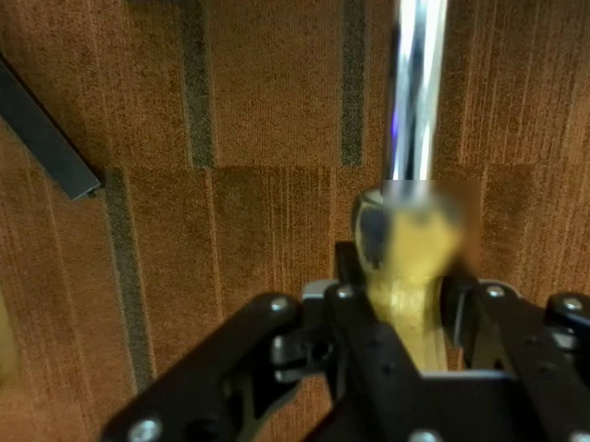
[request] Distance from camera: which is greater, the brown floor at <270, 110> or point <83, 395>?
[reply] Looks like point <83, 395>.
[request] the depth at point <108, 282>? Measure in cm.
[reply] 107.8 centimetres, roughly.
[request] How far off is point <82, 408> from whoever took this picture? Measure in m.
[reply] The camera is 1.205 metres from point <82, 408>.
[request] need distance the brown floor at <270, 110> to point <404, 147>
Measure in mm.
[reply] Approximately 856 millimetres.
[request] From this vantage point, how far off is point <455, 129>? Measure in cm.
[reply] Roughly 98.1 centimetres from the viewpoint.
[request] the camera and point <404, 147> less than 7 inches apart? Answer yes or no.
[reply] yes
